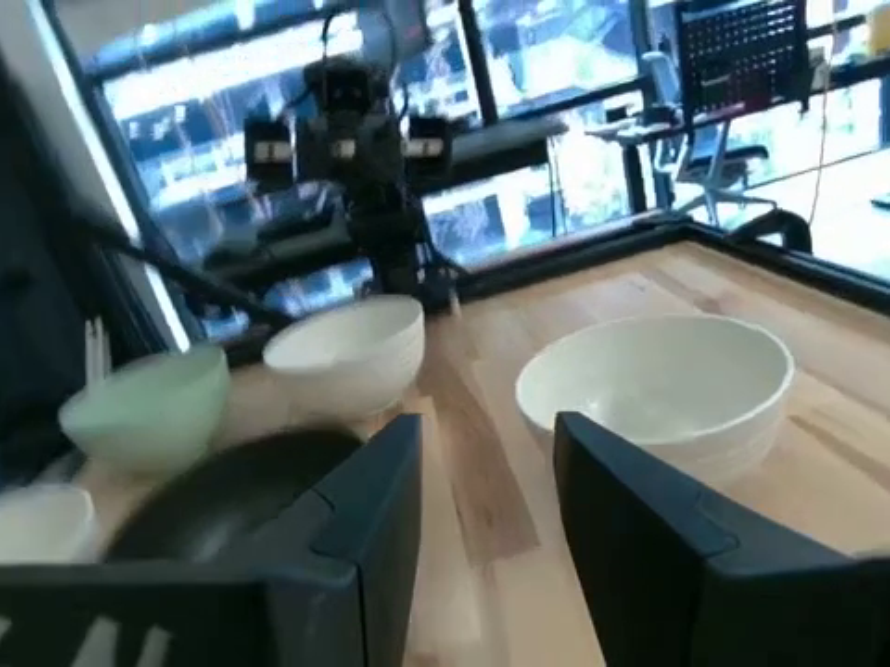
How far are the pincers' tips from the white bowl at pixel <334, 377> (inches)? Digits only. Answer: 15.6
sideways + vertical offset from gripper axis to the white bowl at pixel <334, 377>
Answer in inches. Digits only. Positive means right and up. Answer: -3.7, -5.9
